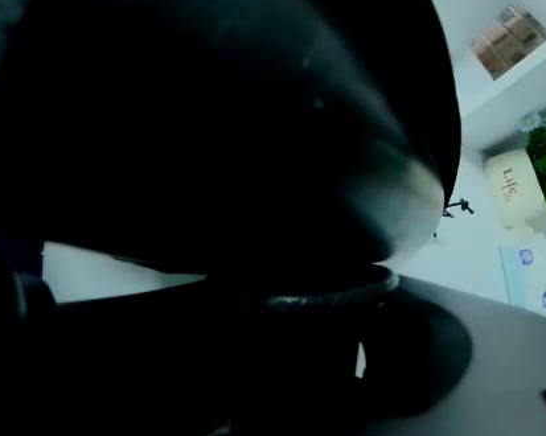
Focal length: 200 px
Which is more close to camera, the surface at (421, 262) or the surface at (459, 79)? The surface at (421, 262)
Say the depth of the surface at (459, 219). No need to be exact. 16 cm
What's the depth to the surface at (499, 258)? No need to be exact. 17 cm
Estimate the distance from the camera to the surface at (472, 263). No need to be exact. 16 cm
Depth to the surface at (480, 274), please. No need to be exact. 16 cm
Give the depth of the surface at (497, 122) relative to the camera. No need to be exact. 13 cm
